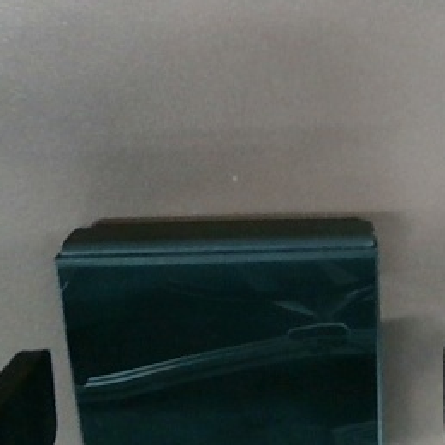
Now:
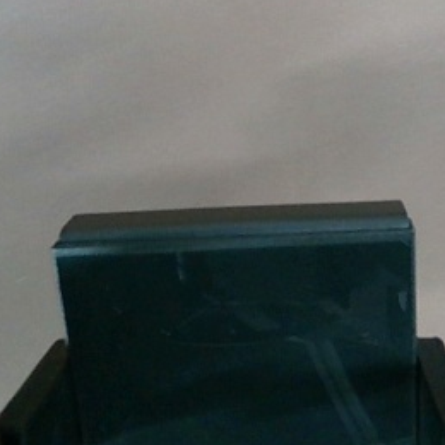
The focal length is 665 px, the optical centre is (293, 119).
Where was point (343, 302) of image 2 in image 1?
moved
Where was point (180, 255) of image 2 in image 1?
moved
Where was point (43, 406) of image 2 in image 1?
on the gripper
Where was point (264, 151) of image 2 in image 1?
out of view
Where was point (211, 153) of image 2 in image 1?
out of view
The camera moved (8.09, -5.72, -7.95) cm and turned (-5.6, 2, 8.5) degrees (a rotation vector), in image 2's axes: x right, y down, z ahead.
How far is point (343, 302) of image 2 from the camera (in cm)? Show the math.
Match in image 1: it moved, so can't triangulate
Estimated depth ≈ 12.8 cm
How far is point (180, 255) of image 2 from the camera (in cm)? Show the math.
Match in image 1: it moved, so can't triangulate
Estimated depth ≈ 12.7 cm
